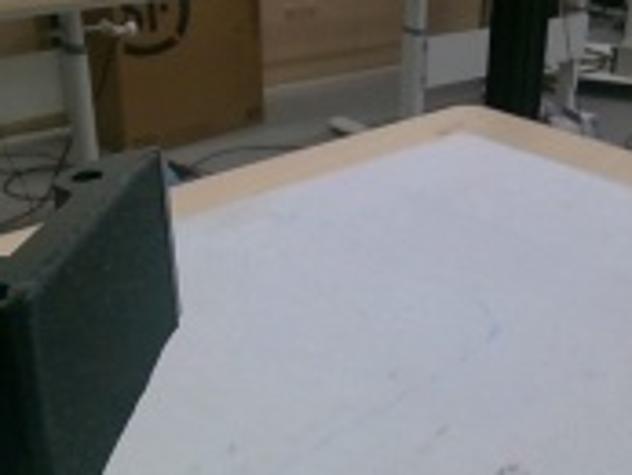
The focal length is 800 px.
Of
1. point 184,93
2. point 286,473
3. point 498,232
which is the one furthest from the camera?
point 184,93

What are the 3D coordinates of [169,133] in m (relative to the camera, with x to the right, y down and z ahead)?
(-0.443, -0.323, 2.474)

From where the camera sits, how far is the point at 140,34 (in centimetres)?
228.8

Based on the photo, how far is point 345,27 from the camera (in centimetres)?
318.5

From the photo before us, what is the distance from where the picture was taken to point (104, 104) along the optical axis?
2351 mm

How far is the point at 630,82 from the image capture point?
9.705 feet

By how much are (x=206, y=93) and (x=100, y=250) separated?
2507 mm

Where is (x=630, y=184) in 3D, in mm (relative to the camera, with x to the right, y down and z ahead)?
(220, -37, 537)

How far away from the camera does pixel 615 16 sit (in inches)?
151.95

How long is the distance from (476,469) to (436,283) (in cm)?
13.6

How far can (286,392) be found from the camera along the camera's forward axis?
33.3cm

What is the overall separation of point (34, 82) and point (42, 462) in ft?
6.244

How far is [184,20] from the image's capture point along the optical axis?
2.380 meters

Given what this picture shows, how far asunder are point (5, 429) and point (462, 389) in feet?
0.918

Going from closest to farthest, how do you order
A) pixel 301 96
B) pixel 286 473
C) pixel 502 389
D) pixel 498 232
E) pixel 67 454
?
pixel 67 454, pixel 286 473, pixel 502 389, pixel 498 232, pixel 301 96

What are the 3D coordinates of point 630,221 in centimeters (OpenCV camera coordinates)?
(19.6, -1.0, 47.8)

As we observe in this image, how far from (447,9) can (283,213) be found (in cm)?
275.8

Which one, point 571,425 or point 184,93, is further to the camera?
point 184,93

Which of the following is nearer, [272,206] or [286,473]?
[286,473]

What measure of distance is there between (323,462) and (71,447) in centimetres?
22.9

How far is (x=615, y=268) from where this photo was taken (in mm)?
425

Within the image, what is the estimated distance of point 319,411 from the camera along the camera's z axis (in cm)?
32.3

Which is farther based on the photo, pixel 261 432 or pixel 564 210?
pixel 564 210
